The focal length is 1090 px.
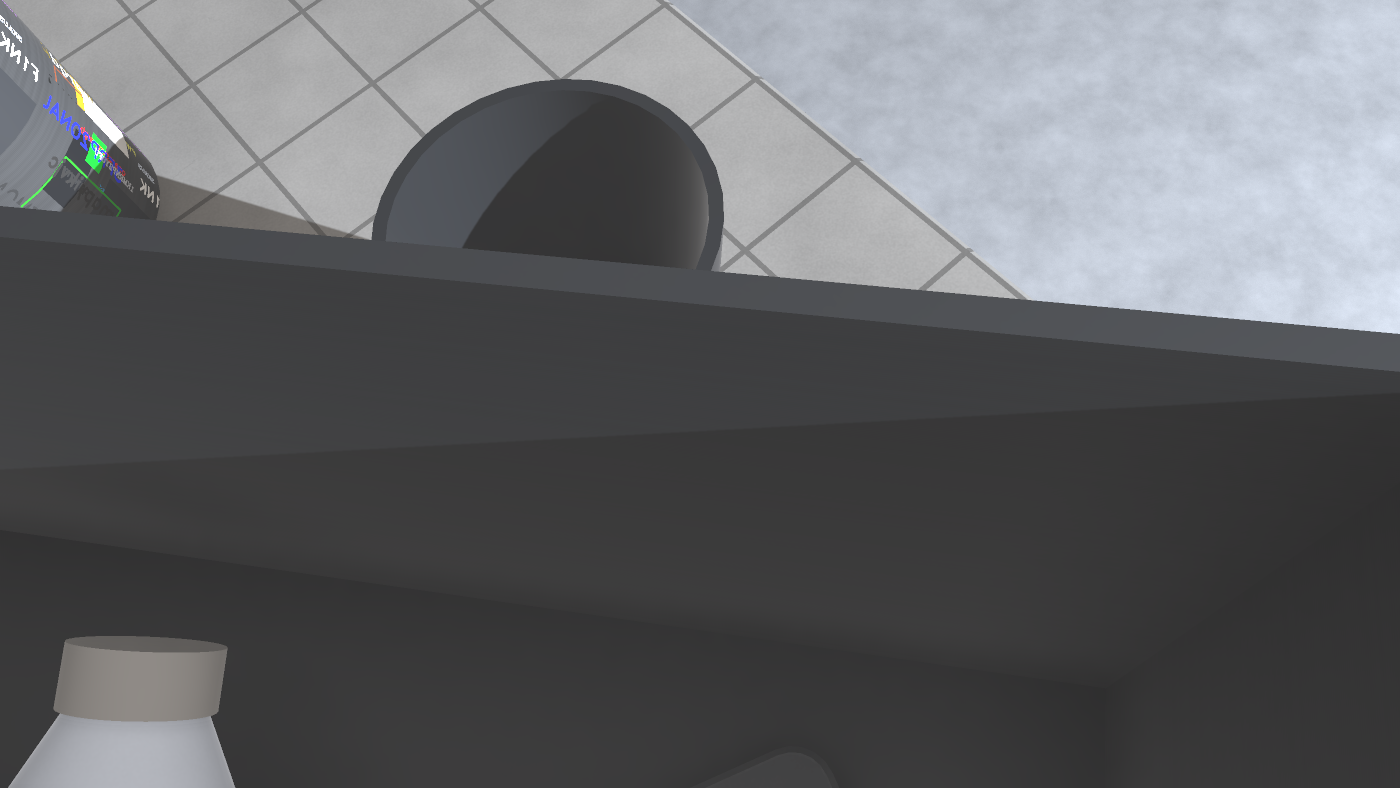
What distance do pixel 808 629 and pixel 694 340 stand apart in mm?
141

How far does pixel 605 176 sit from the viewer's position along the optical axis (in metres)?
0.252

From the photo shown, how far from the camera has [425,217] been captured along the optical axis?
23.4 centimetres

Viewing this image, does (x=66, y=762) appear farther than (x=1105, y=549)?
Yes

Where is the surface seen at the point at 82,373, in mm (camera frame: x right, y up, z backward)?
(-94, 3, -166)

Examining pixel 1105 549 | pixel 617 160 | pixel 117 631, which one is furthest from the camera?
pixel 117 631

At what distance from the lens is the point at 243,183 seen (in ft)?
1.123

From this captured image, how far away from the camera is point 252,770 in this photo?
0.264 m

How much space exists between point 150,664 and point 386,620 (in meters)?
0.071

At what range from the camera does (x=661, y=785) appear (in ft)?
0.830

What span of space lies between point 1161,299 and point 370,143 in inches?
44.86

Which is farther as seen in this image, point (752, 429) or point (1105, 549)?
point (1105, 549)

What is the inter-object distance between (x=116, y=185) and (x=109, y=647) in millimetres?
158

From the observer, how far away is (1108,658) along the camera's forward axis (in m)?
0.225

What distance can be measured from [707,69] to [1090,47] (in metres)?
1.265

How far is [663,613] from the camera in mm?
256

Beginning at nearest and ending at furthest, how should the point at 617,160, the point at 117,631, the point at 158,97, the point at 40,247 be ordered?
the point at 40,247
the point at 617,160
the point at 117,631
the point at 158,97

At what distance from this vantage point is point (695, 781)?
253 mm

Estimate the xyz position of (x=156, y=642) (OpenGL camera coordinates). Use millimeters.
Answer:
(-113, -52, -227)

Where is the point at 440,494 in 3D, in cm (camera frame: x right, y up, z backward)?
(-4.6, -1.8, -19.4)

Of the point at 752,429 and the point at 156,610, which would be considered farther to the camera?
the point at 156,610

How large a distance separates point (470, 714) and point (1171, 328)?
0.205 m

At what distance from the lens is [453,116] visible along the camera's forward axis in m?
0.231
